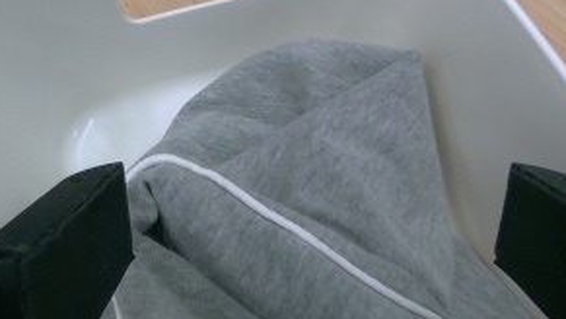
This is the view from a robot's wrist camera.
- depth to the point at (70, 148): 22.1 centimeters.
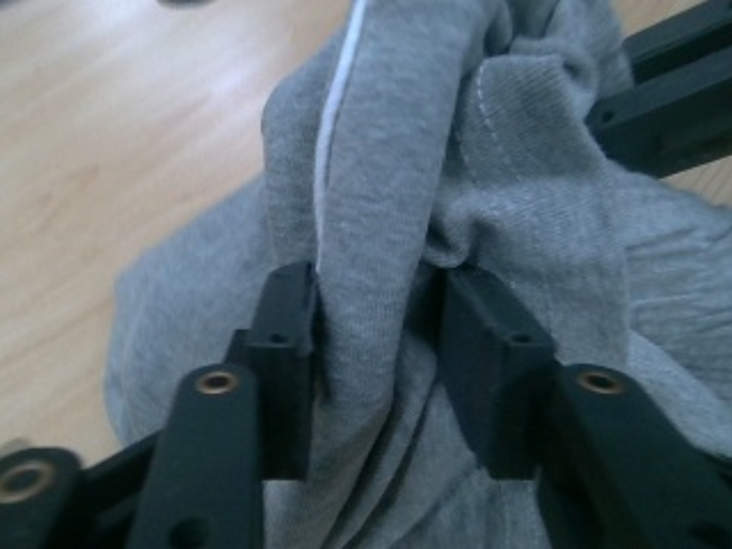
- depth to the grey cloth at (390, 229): 8.9 centimeters.
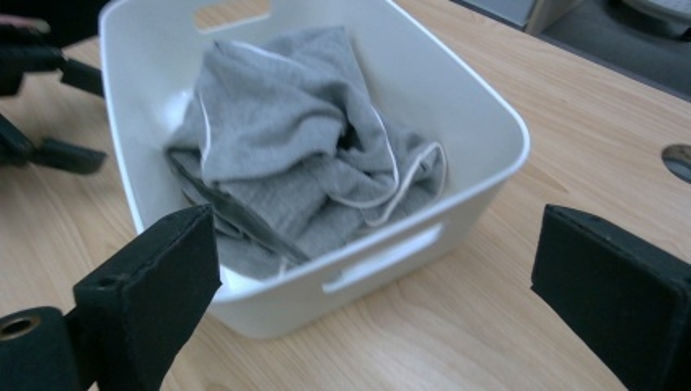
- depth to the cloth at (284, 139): 22.6 centimeters.
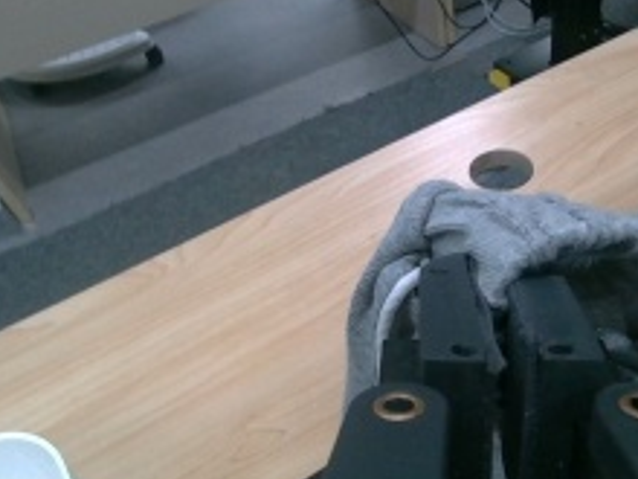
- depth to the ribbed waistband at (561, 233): 10.2 centimeters.
